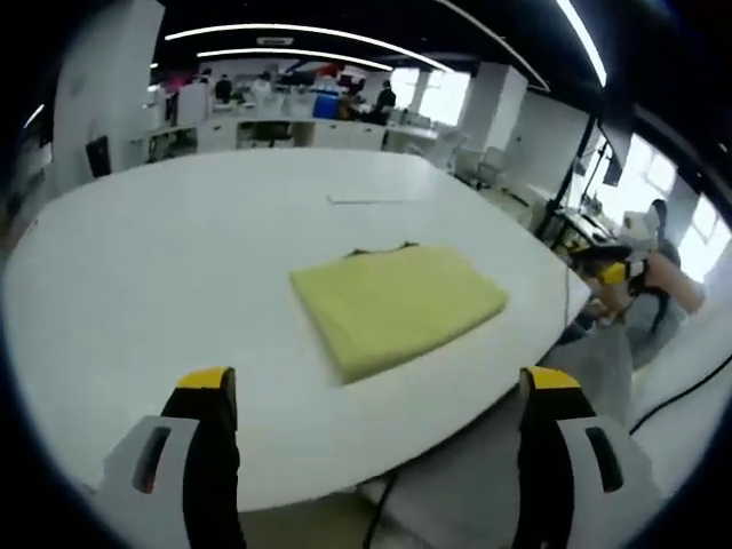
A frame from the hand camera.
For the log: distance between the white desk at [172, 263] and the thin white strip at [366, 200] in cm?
The distance is about 52.0 cm.
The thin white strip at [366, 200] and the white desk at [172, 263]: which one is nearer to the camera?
The white desk is closest.
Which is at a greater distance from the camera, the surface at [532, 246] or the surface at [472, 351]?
The surface at [532, 246] is the more distant one.
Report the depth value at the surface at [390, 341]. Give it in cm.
Approximately 32.4 cm.
